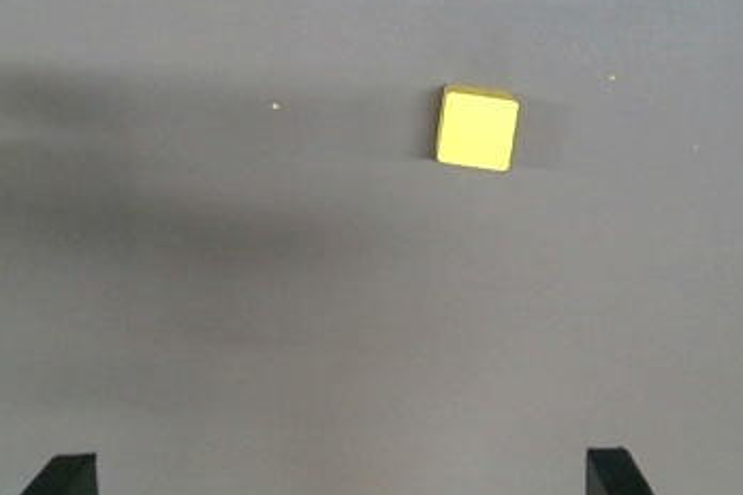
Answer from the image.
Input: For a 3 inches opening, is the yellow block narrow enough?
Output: Yes
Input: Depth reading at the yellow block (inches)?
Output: 22.4
